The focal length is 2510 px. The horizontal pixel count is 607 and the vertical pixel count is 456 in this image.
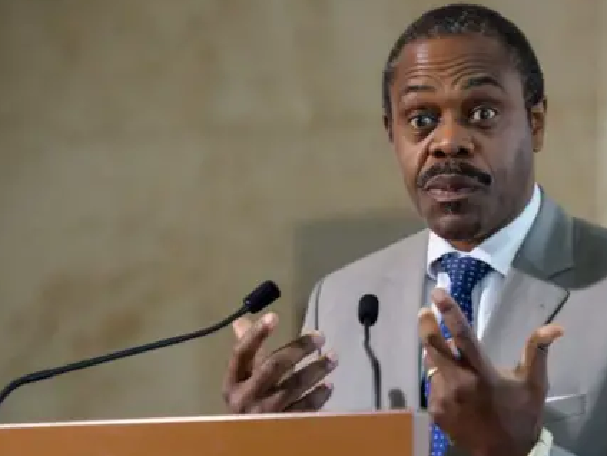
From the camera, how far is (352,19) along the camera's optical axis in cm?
681

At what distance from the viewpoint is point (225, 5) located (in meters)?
6.99

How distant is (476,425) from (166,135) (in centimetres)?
344

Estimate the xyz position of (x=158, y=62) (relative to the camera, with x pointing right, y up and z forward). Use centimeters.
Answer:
(-40, 46, 699)

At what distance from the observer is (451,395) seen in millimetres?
3568

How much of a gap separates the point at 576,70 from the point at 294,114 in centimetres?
81

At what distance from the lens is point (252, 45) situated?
6.92 meters

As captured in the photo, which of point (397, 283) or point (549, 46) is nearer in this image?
point (397, 283)

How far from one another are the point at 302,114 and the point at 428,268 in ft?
6.15

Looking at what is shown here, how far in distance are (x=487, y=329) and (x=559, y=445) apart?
0.33 m

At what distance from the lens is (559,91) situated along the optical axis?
6467 millimetres

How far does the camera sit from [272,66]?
22.6ft

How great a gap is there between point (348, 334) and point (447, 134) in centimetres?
55

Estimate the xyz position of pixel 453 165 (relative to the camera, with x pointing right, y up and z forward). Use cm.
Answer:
(28, 11, 462)

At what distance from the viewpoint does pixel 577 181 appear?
6409mm

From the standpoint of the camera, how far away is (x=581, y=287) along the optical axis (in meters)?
4.58

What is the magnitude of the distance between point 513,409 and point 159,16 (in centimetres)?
365

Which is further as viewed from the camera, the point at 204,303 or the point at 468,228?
the point at 204,303

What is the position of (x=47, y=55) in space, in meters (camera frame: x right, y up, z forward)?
(-0.73, 0.49, 7.13)

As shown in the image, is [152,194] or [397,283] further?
[152,194]

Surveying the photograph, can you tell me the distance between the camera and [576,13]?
21.4 feet
